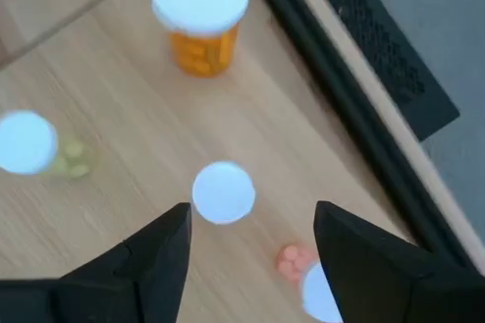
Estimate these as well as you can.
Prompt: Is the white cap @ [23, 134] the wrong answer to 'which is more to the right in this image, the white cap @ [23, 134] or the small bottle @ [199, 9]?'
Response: yes

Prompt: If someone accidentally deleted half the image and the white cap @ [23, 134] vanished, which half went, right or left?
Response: left

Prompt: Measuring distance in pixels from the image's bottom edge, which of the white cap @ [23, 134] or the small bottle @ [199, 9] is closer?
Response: the white cap

